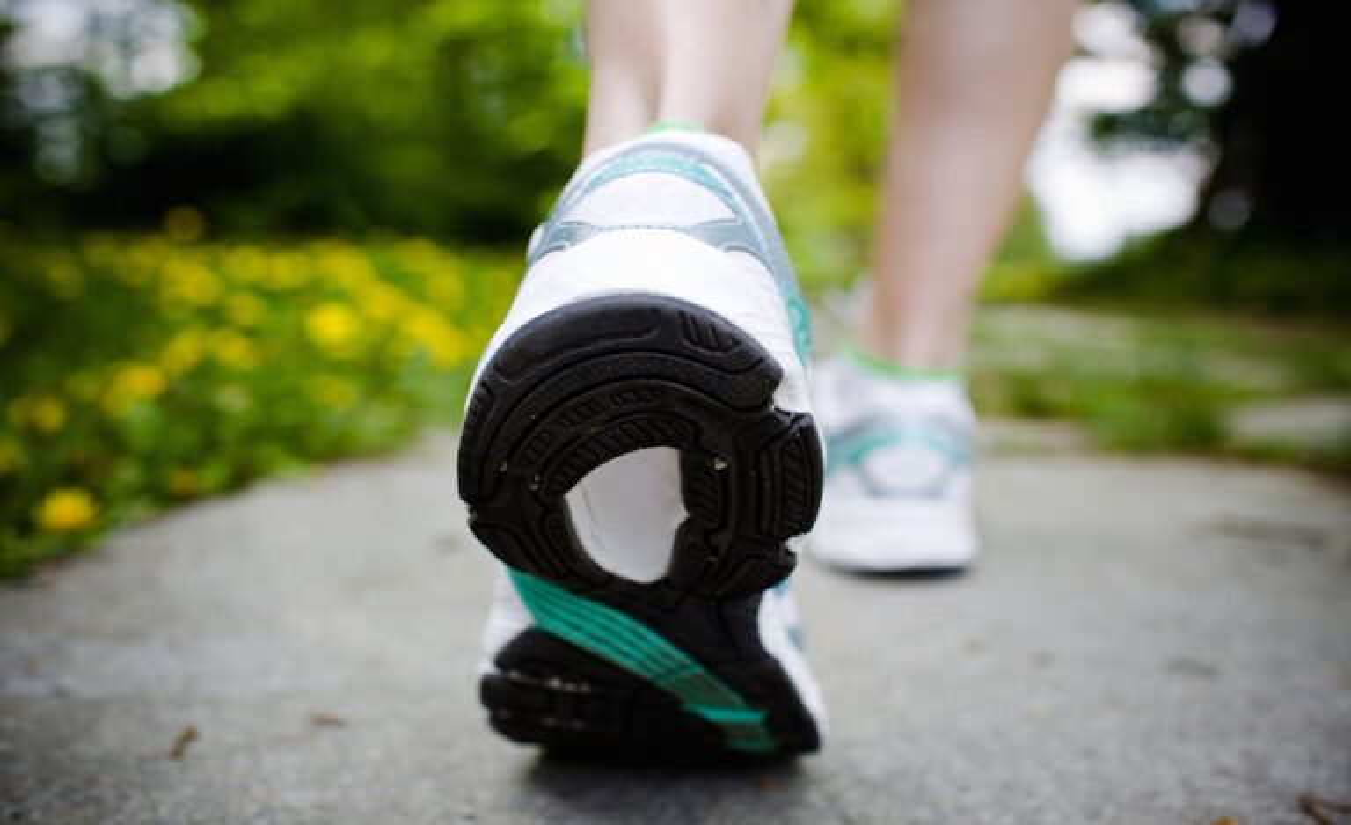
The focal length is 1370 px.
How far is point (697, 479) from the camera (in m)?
0.32
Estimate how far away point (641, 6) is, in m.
0.37
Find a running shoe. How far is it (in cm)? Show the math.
Location: (649, 465)
Opposite edges: (639, 750), (655, 138)
Size in pixels = √((655 − 639)² + (750 − 138)²) = 612 px
Actual size ≈ 14.5 cm
Distance from the camera = focal length × actual size ÷ size in pixels = 1370 × 14.5 ÷ 612 = 32.5 cm
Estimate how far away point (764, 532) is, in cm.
31.7
